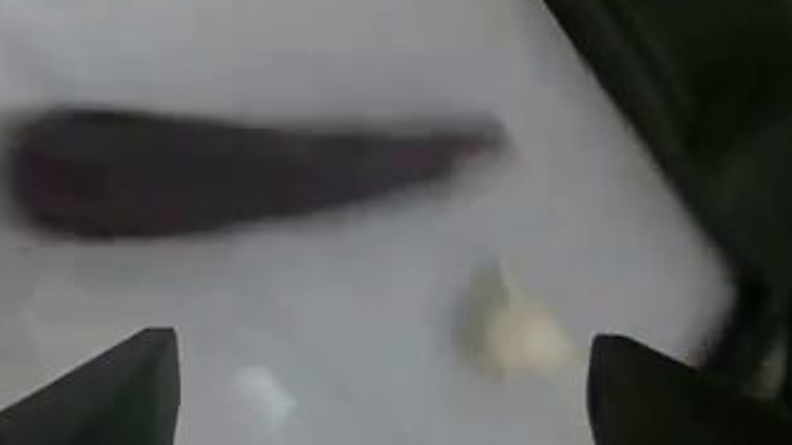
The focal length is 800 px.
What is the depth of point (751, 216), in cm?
34.4
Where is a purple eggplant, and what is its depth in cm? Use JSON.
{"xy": [117, 176], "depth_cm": 22.2}
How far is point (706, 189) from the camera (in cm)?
33.4
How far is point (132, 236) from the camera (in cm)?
23.9
